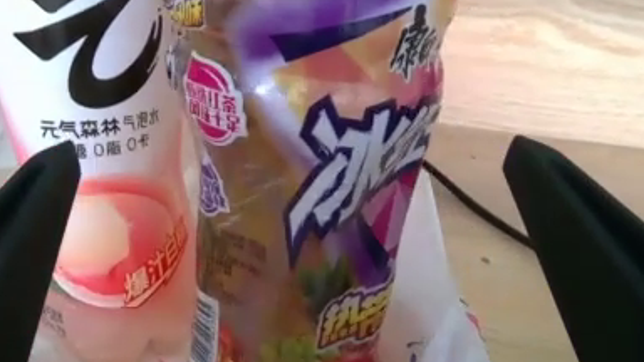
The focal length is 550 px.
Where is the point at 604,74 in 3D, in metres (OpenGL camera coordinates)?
(0.197, 0.075, -0.415)

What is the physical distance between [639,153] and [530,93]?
0.085 metres

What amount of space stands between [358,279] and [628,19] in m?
0.351

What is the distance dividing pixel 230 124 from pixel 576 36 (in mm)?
364

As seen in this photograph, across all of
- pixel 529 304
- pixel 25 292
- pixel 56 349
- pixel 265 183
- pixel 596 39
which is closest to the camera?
pixel 25 292

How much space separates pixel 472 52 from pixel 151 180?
308 millimetres

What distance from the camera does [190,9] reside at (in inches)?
3.95

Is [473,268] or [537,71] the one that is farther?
[537,71]

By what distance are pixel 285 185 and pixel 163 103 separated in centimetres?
7.2

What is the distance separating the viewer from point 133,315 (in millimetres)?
194

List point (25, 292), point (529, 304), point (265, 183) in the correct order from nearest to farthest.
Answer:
1. point (25, 292)
2. point (265, 183)
3. point (529, 304)

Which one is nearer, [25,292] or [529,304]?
[25,292]

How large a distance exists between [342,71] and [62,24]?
8.3cm

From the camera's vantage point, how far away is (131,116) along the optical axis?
0.161 metres

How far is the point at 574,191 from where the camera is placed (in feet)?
0.357

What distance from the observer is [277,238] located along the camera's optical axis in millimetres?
127

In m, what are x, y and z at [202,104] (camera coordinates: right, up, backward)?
(-0.024, 0.015, -0.110)

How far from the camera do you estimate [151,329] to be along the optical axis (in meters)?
0.204

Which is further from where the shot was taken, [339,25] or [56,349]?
[56,349]

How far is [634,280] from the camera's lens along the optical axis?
88 mm

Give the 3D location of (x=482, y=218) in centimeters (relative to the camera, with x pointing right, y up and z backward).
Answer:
(9.2, -2.2, -33.5)

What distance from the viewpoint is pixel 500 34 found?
0.412 metres

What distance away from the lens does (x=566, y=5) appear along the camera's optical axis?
398mm
